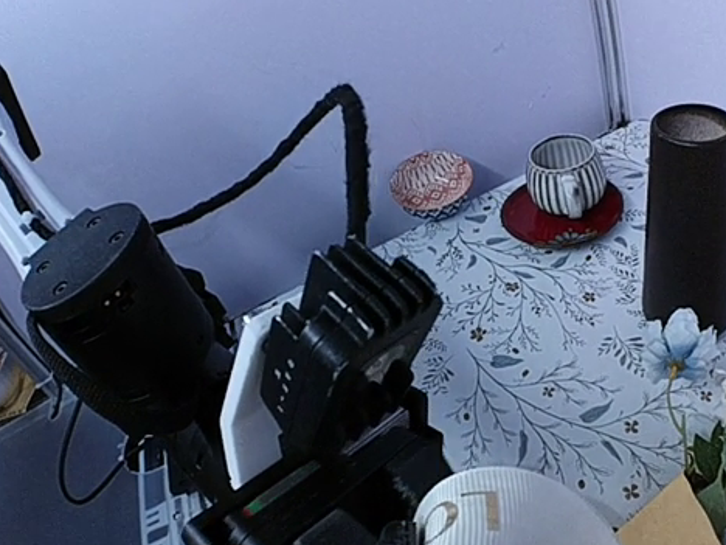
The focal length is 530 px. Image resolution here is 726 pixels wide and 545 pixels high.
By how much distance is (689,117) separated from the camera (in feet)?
1.130

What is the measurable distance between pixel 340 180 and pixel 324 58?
0.574 ft

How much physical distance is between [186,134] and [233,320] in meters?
0.292

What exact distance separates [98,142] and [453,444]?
1.819ft

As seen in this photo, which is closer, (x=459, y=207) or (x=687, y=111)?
(x=687, y=111)

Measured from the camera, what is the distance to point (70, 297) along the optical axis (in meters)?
0.155

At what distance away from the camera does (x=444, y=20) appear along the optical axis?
65.9 cm

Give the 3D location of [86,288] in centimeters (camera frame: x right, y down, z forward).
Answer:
(-9.0, 0.5, 15.6)

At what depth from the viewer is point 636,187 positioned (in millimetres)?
633

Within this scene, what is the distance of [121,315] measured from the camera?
16.6cm

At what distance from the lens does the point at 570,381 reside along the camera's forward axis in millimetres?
460

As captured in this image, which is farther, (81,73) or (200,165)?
(200,165)

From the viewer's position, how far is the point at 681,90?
639mm

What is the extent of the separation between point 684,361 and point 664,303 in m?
0.097

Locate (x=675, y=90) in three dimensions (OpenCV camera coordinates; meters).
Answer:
(0.457, -0.271, 0.652)

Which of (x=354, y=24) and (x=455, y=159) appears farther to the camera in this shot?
(x=455, y=159)

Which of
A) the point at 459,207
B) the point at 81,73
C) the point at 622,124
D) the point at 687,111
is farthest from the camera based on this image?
the point at 622,124

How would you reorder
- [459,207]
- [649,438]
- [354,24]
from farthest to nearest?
[459,207] > [354,24] > [649,438]

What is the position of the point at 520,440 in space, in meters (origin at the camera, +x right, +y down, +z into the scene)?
(0.136, 0.148, 0.433)

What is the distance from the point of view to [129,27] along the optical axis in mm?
553

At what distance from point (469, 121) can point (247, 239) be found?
1.201ft

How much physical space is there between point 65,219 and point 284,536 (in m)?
0.232

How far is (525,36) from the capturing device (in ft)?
2.301
